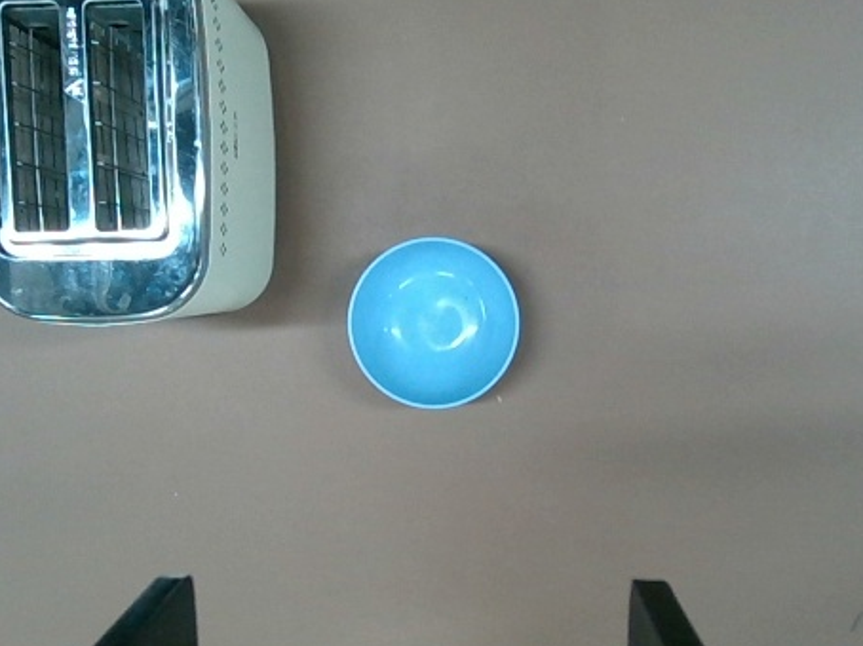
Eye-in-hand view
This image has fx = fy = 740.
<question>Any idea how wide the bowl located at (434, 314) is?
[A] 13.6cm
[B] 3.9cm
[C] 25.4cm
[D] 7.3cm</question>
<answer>[A]</answer>
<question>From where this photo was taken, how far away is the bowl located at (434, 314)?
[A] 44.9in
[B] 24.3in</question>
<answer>[B]</answer>
